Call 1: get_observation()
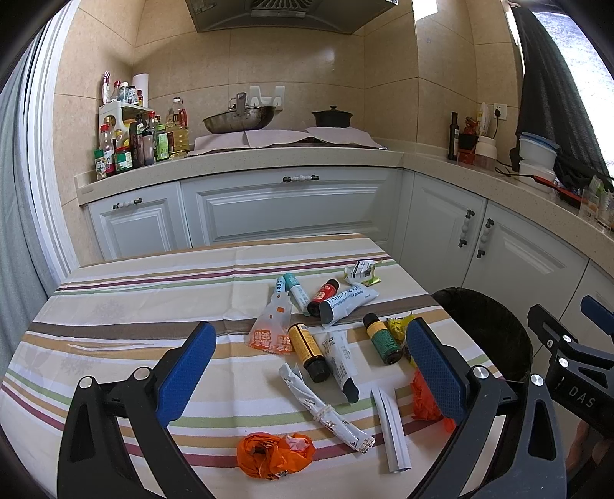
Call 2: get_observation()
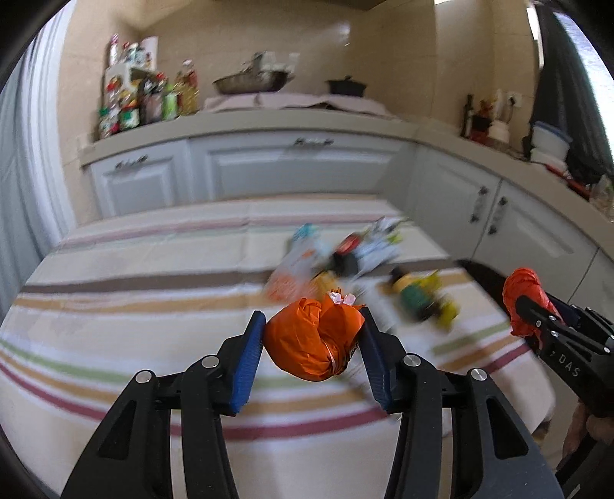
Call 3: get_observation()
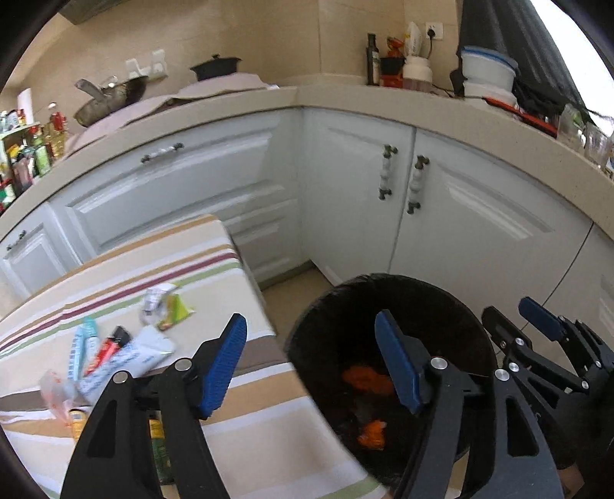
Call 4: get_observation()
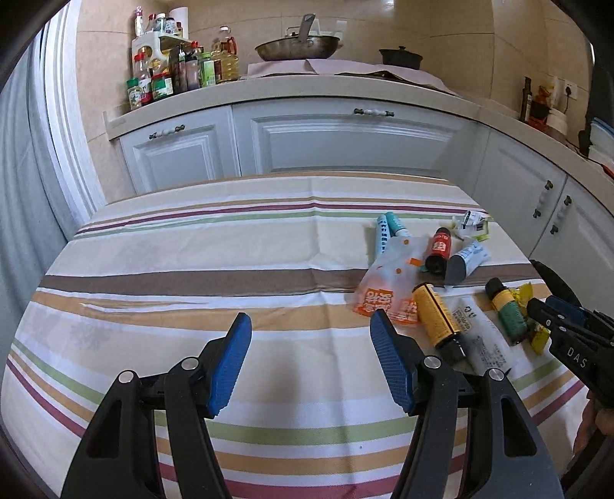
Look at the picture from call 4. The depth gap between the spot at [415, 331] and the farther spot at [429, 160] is 51.2 cm.
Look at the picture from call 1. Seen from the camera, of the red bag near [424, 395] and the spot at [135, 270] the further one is the spot at [135, 270].
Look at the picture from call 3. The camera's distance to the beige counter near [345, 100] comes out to 43.1 cm.
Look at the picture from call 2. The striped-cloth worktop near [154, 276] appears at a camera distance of 24.9 cm.
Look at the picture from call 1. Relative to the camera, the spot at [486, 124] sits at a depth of 76.6 cm.
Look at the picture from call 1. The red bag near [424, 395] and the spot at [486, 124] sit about 123.2 cm from each other.
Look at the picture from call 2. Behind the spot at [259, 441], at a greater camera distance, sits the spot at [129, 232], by 21.4 cm.
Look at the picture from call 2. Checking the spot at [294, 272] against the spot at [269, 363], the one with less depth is the spot at [269, 363].
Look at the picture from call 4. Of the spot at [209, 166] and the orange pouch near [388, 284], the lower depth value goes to the orange pouch near [388, 284].
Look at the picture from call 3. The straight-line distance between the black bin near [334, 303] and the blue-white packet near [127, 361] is 25.6 cm.
